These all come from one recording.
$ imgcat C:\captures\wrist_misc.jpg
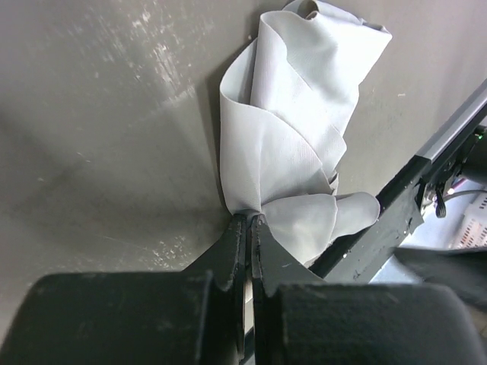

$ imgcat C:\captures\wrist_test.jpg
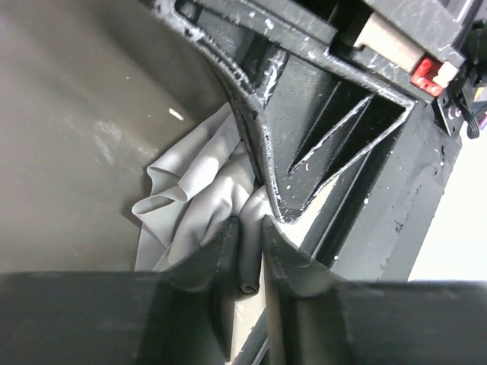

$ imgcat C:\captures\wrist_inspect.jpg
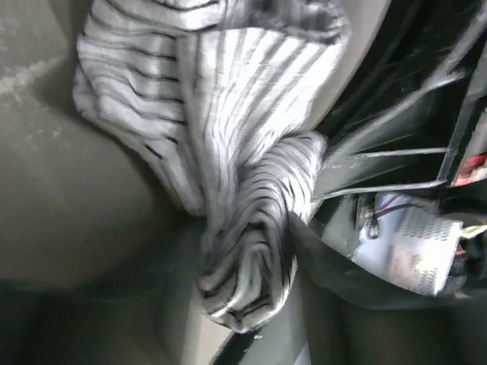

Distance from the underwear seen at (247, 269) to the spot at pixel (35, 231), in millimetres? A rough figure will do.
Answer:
66 mm
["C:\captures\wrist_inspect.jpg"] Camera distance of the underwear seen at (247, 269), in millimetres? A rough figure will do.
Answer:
123 mm
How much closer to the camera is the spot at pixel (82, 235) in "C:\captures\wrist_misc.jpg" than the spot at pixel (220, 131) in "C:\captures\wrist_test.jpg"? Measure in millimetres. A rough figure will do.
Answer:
44 mm
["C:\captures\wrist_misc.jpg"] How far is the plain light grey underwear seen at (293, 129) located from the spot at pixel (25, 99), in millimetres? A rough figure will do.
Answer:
96 mm
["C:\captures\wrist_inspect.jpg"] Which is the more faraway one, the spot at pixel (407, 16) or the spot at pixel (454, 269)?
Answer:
The spot at pixel (454, 269)
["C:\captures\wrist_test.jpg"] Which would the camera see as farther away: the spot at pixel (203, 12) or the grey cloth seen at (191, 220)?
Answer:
The grey cloth seen at (191, 220)
